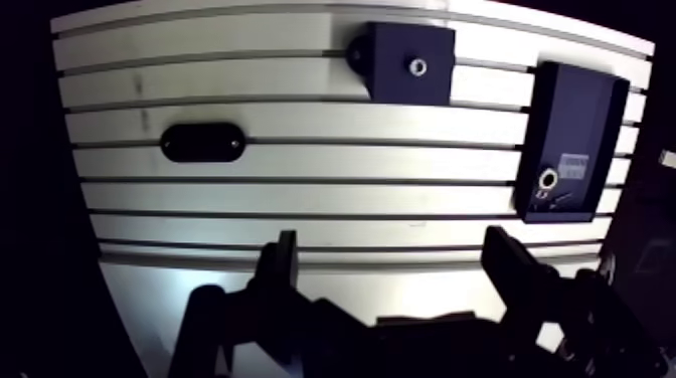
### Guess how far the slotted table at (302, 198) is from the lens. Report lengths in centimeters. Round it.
approximately 47 centimeters

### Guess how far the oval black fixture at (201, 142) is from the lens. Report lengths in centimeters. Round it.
approximately 42 centimeters

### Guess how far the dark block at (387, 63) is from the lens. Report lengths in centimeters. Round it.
approximately 33 centimeters

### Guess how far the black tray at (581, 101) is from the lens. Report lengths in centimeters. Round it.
approximately 40 centimeters

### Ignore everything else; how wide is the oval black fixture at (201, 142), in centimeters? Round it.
approximately 5 centimeters

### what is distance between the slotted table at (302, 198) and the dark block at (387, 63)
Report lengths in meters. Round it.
approximately 0.21 meters

